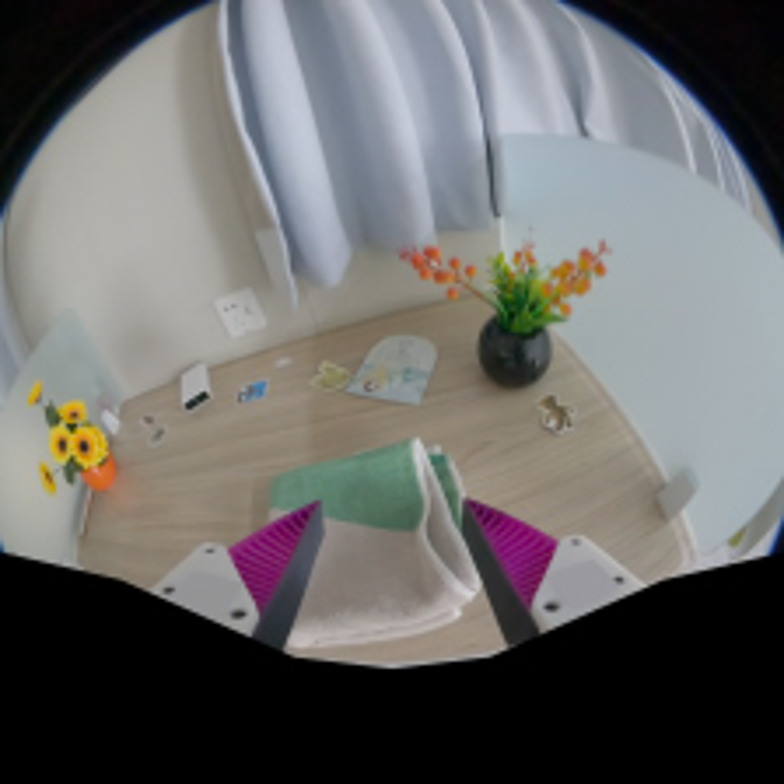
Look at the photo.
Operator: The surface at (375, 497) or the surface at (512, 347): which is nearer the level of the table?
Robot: It's the surface at (375, 497).
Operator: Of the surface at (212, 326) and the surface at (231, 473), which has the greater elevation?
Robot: It's the surface at (212, 326).
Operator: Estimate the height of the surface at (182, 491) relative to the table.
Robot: It's 0.0 cm up.
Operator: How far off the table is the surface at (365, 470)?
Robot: It's 4.9 cm up.
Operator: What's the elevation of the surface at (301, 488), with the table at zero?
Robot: Its height is 4.8 cm.
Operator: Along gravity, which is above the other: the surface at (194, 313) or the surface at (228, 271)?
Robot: It's the surface at (228, 271).
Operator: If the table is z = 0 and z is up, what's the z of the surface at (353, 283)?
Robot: It's 8.1 cm up.
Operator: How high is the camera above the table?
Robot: The camera is at 30.8 cm.
